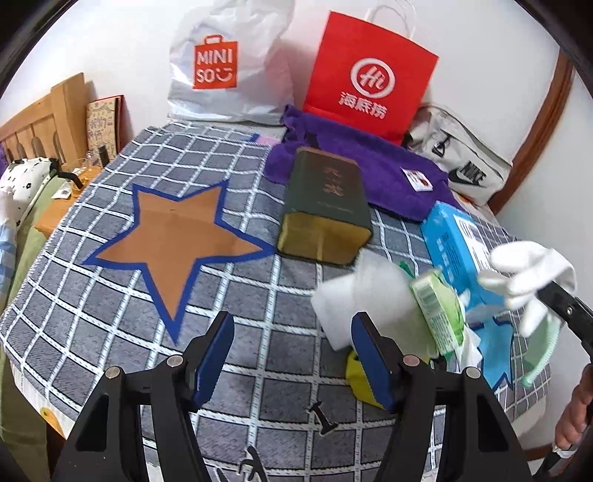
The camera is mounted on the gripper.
* **the white foam roll located at x=365, y=292 distance to camera (cm):** 16
* **the grey Nike bag located at x=463, y=163 distance to camera (cm):** 39
* **the grey Nike bag located at x=463, y=163 to the red paper bag located at x=370, y=77 straight line (cm):** 29
